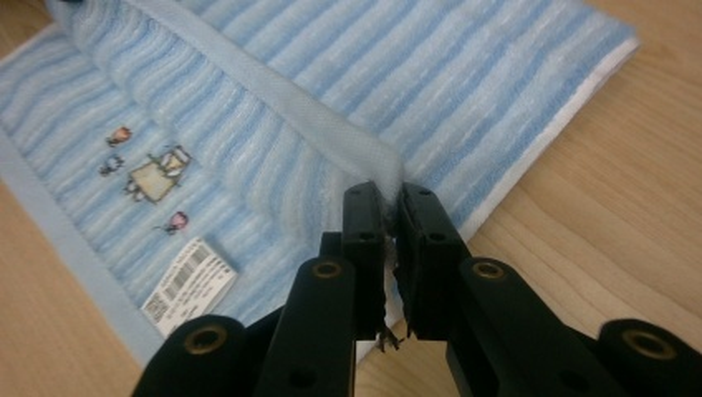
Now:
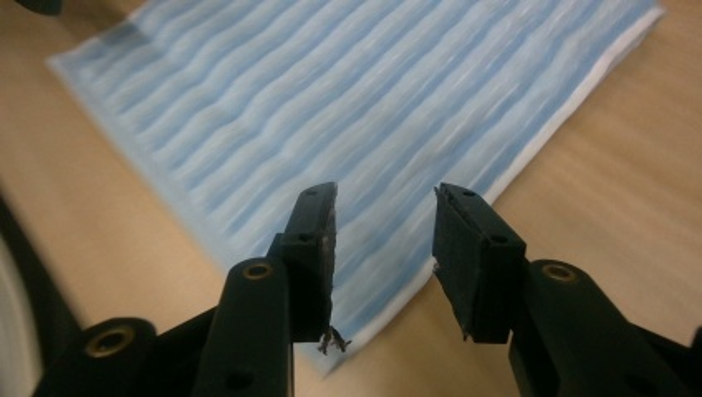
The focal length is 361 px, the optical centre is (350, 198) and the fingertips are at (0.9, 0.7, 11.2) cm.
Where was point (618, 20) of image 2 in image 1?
[606, 37]
